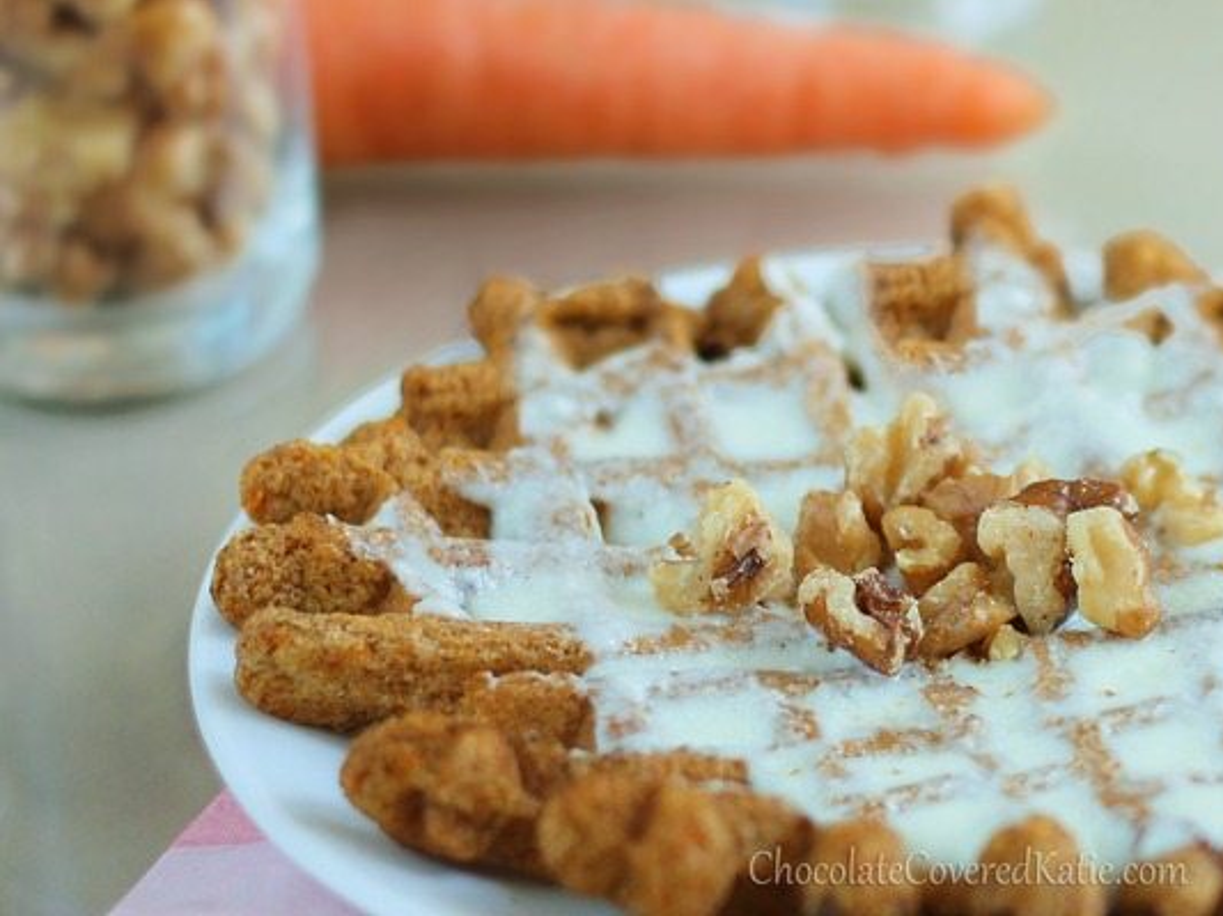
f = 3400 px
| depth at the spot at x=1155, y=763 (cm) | 41.4 |
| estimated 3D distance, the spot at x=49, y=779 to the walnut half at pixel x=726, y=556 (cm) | 12.2 |
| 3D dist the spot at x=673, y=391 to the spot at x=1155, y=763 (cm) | 10.9 |
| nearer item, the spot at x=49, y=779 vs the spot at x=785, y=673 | spot at x=785, y=673 |
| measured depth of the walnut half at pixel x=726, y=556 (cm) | 44.3 |
